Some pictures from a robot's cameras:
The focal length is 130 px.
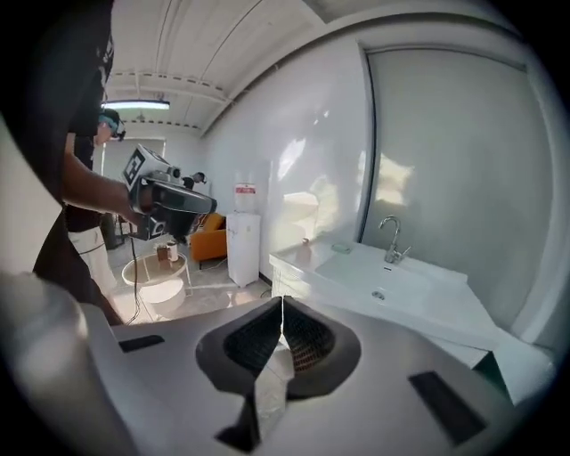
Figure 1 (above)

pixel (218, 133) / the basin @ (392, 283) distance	3.4 m
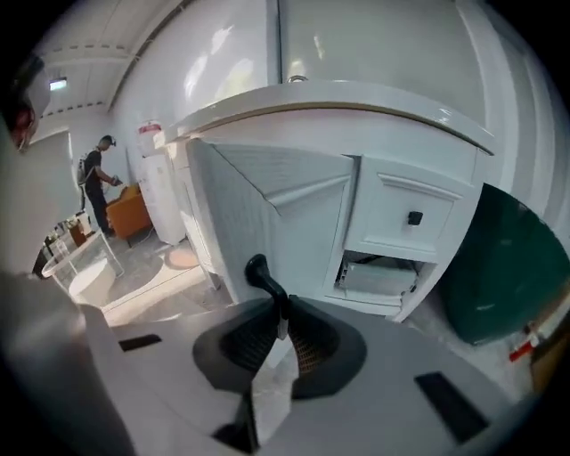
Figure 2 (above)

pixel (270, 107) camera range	0.2 m
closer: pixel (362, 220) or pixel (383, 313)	pixel (362, 220)
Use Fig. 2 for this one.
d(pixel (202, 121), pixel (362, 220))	0.4 m
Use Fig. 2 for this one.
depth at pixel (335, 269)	0.4 m
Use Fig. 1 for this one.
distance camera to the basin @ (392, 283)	0.5 m
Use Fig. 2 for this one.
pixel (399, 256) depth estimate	0.3 m
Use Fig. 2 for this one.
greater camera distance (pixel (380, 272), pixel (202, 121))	pixel (380, 272)
